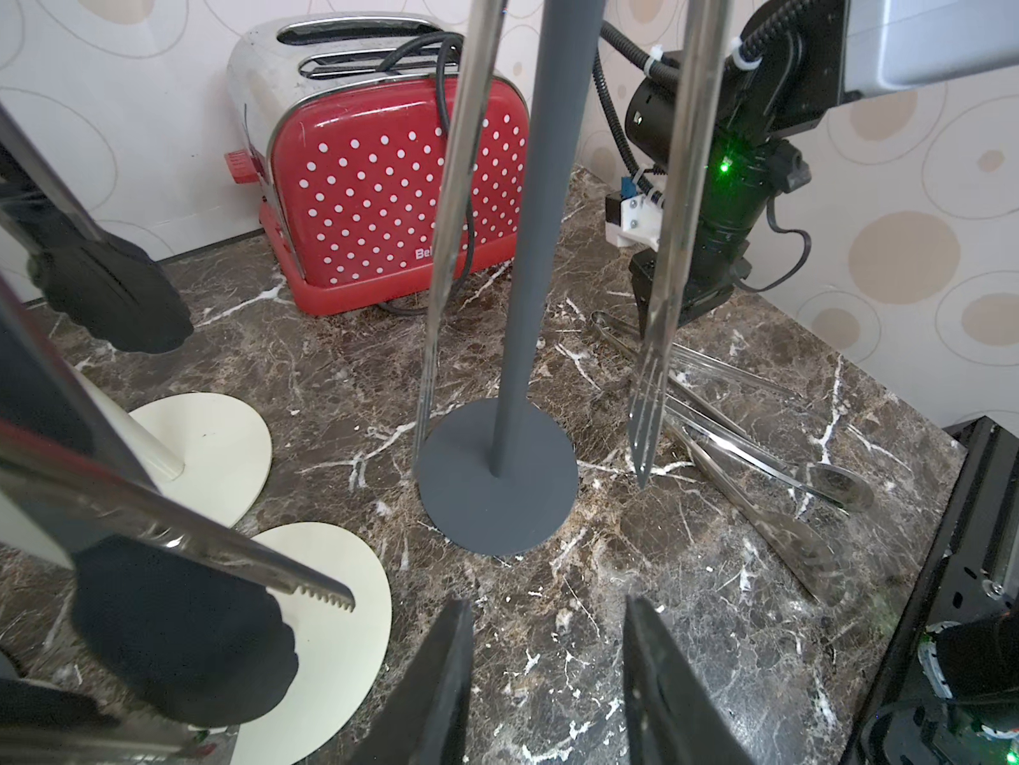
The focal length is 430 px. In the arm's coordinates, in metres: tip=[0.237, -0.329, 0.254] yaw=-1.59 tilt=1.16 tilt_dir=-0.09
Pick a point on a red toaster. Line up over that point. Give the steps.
Red toaster: at (344, 136)
Going straight down, the gripper lands at: (485, 708)
Offset right in the image ≈ -0.148 m
Offset up in the image ≈ 0.329 m
Image right, in the arm's axes = (cos(yaw), sin(yaw)) = (cos(-1.59), sin(-1.59)) = (-0.019, -1.000)
Image up, in the arm's axes = (-sin(yaw), cos(yaw)) = (1.000, -0.019)
Move = offset right * image right + offset up * image up = -0.148 * (-0.019, -1.000) + 0.329 * (1.000, -0.019) = (0.332, 0.142) m
New position = tip + move = (0.237, -0.329) + (0.332, 0.142) = (0.569, -0.187) m
Distance to move = sqrt(0.332^2 + 0.142^2) = 0.361 m
Lined up before the move (within 0.02 m)? 0.361 >= 0.02, so no
